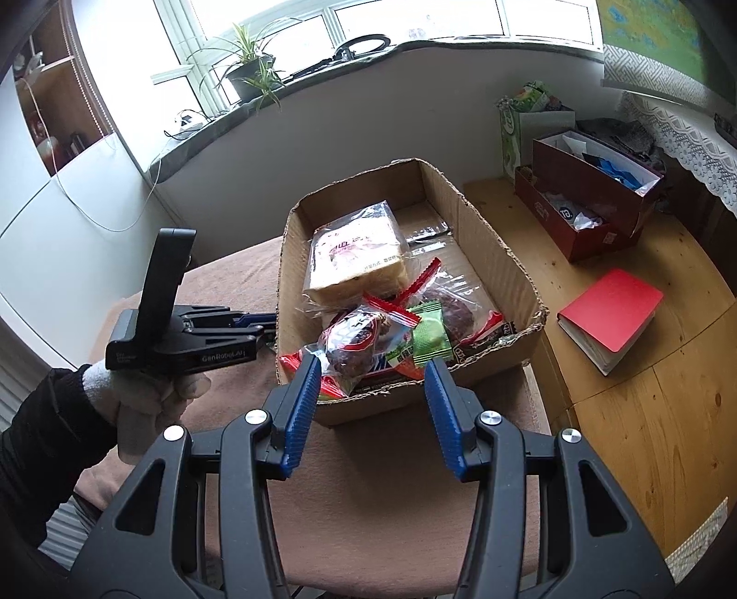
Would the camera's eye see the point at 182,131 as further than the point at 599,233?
Yes

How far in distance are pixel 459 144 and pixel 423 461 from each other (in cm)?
79.1

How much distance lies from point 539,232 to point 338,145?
0.569 m

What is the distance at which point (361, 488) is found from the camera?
0.163 m

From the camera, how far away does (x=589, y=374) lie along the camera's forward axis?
36.0 centimetres

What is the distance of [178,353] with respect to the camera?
0.516ft

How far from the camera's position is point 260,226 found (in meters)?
0.869

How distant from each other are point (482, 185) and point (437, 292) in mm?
717

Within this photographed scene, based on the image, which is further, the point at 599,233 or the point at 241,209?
the point at 241,209

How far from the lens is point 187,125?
0.837 m

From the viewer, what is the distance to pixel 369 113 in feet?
2.083

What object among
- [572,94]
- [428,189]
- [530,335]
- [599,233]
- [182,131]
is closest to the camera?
[530,335]

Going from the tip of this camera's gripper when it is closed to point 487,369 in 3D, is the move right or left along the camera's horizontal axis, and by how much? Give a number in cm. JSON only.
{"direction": "right", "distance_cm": 7.0}

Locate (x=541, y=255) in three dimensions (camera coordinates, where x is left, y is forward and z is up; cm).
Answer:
(-38.1, 54.7, 7.8)

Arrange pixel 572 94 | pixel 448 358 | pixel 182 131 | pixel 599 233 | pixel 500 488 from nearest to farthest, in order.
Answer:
pixel 500 488 → pixel 448 358 → pixel 599 233 → pixel 572 94 → pixel 182 131

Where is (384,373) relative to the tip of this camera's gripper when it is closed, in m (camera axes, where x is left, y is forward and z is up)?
(-0.009, 0.059, -0.020)

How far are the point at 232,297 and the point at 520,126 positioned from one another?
0.737 metres

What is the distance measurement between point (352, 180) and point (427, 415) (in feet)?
0.885

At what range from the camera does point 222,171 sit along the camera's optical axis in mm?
711

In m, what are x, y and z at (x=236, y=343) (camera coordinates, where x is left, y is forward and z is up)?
(0.096, 0.186, -0.038)

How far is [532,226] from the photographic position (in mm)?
608

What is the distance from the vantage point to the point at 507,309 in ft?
0.654

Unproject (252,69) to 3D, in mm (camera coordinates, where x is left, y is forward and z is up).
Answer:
(321, 549, 604)

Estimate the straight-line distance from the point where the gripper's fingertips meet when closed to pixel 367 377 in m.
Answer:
0.059

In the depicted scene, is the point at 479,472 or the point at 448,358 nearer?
the point at 479,472

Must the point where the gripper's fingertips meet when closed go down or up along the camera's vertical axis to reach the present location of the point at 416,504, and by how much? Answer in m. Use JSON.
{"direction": "down", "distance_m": 0.103}

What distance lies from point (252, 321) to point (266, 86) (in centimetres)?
55.5
